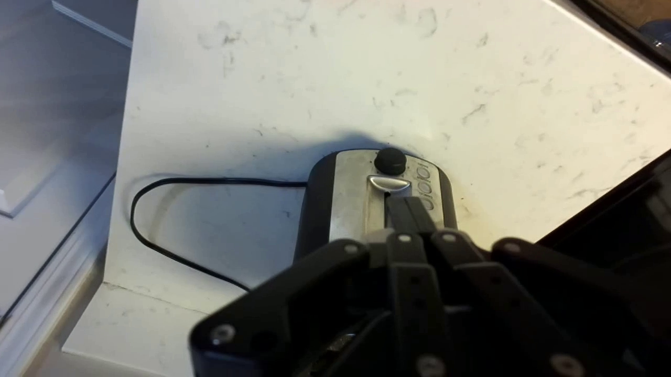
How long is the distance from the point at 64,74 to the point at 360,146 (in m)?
0.85

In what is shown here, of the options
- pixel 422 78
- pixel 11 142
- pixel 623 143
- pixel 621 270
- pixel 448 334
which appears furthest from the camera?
pixel 11 142

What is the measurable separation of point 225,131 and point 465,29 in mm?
245

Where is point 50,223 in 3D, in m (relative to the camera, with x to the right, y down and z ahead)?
(-0.497, 0.059, 0.666)

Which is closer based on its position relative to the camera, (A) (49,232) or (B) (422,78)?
(B) (422,78)

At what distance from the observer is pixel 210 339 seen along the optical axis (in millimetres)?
84

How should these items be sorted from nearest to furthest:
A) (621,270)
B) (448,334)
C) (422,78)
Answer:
(448,334) → (422,78) → (621,270)

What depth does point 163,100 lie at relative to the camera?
37.8cm

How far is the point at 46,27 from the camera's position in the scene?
3.157 feet

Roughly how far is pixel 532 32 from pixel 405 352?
1.032 feet

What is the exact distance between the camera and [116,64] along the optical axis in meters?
1.00

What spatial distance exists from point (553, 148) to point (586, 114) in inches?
1.67

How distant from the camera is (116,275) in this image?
60.4 centimetres

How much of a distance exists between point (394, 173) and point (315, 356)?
253 millimetres

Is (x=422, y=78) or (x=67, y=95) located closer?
(x=422, y=78)

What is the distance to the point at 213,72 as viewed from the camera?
35.3 centimetres

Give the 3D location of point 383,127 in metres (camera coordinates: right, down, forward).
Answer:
(0.045, -0.061, 0.377)

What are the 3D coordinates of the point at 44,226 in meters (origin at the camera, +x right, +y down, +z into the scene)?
(-0.503, 0.063, 0.659)

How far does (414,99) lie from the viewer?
13.90 inches

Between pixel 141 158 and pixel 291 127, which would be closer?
pixel 291 127

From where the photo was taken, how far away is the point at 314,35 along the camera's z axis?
0.32 meters

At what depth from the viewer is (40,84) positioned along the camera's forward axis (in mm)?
841

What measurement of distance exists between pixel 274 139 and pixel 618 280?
0.34m
